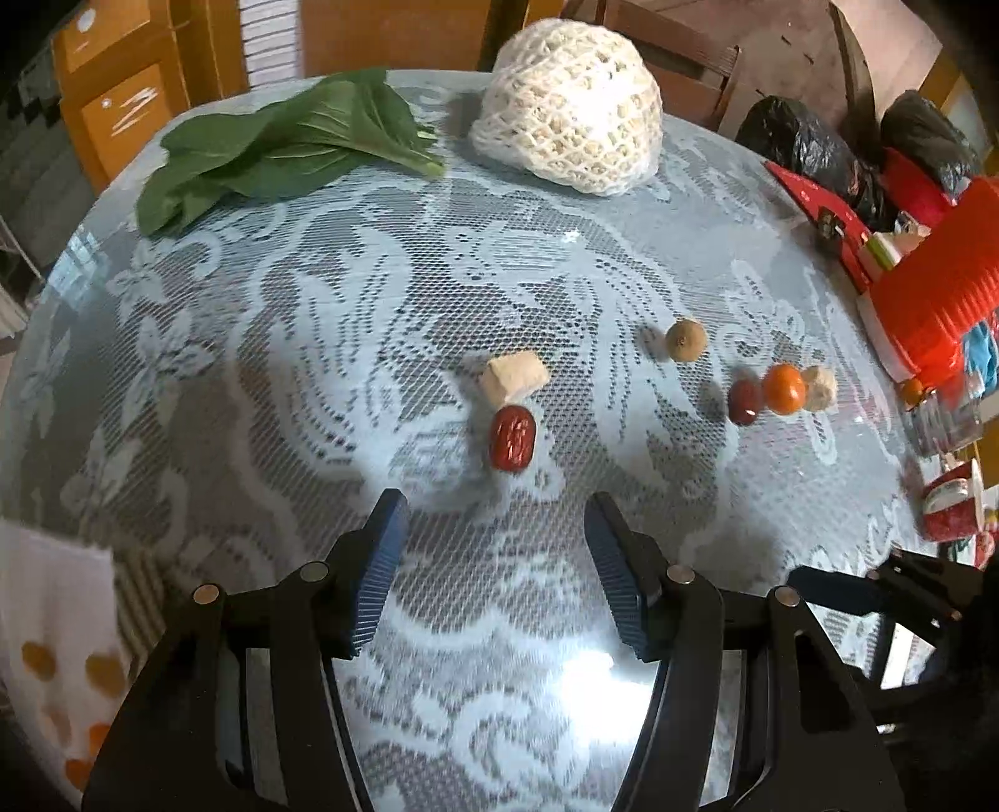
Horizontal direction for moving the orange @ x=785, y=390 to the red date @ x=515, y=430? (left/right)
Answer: left
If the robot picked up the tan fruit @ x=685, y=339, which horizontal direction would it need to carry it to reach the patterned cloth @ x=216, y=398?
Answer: left
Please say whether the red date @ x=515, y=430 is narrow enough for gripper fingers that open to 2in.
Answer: yes
